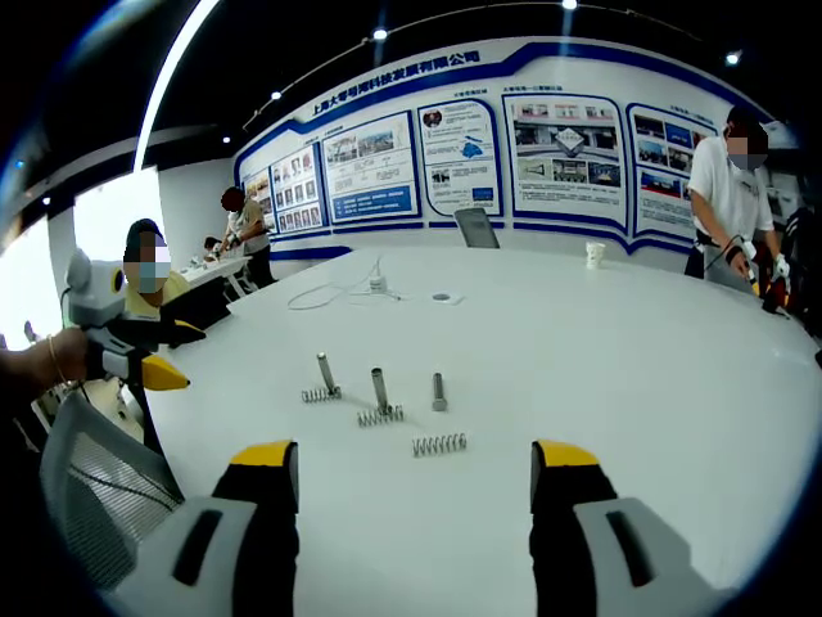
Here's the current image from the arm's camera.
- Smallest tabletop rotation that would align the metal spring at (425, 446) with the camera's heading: 86 degrees
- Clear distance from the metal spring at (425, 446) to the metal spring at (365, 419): 3.8 centimeters
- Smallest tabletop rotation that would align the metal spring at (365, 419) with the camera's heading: 85 degrees
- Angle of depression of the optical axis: 22 degrees
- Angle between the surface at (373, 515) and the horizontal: 0 degrees
